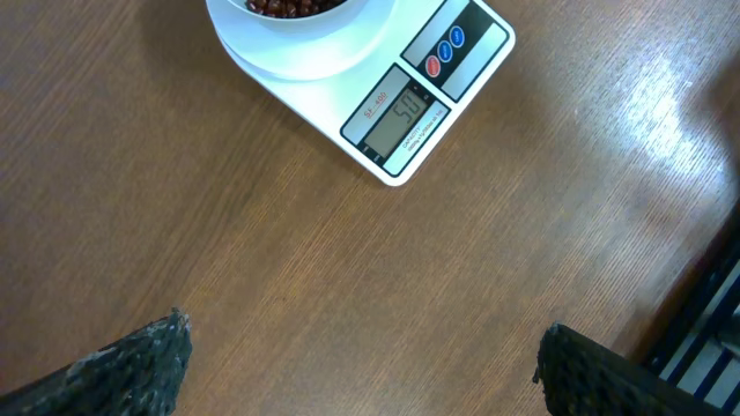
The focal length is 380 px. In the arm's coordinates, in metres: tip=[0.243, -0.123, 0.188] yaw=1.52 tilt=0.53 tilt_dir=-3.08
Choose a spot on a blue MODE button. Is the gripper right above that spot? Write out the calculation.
Blue MODE button: at (456, 32)
Where the gripper would land: (384, 269)
Offset right in the picture ~ 0.052 m
Offset up in the picture ~ 0.179 m
Picture right, in the arm's axes = (cos(yaw), sin(yaw)) = (cos(1.52), sin(1.52)) = (0.051, 0.999)
Picture up, in the arm's axes = (-sin(yaw), cos(yaw)) = (-0.999, 0.051)
Move = offset right * picture right + offset up * picture up = 0.052 * (0.051, 0.999) + 0.179 * (-0.999, 0.051) = (-0.176, 0.061) m
Target = tip + move = (0.243, -0.123) + (-0.176, 0.061) = (0.067, -0.062) m
Distance to move = sqrt((-0.176)**2 + 0.061**2) = 0.186 m
Lined up (within 0.02 m)? 0.186 >= 0.02, so no
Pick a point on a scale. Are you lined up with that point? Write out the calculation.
Scale: at (382, 76)
Where the gripper would land: (384, 269)
Offset right in the picture ~ -0.003 m
Offset up in the picture ~ 0.144 m
Picture right, in the arm's axes = (cos(yaw), sin(yaw)) = (cos(1.52), sin(1.52)) = (0.051, 0.999)
Picture up, in the arm's axes = (-sin(yaw), cos(yaw)) = (-0.999, 0.051)
Move = offset right * picture right + offset up * picture up = -0.003 * (0.051, 0.999) + 0.144 * (-0.999, 0.051) = (-0.144, 0.004) m
Target = tip + move = (0.243, -0.123) + (-0.144, 0.004) = (0.099, -0.119) m
Distance to move = sqrt((-0.144)**2 + 0.004**2) = 0.144 m
Lined up (within 0.02 m)? 0.144 >= 0.02, so no
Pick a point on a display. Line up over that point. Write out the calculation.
Display: at (407, 110)
Where the gripper would land: (384, 269)
Offset right in the picture ~ 0.016 m
Offset up in the picture ~ 0.120 m
Picture right, in the arm's axes = (cos(yaw), sin(yaw)) = (cos(1.52), sin(1.52)) = (0.051, 0.999)
Picture up, in the arm's axes = (-sin(yaw), cos(yaw)) = (-0.999, 0.051)
Move = offset right * picture right + offset up * picture up = 0.016 * (0.051, 0.999) + 0.120 * (-0.999, 0.051) = (-0.119, 0.022) m
Target = tip + move = (0.243, -0.123) + (-0.119, 0.022) = (0.124, -0.101) m
Distance to move = sqrt((-0.119)**2 + 0.022**2) = 0.121 m
Lined up before the move (within 0.02 m)? 0.121 >= 0.02, so no
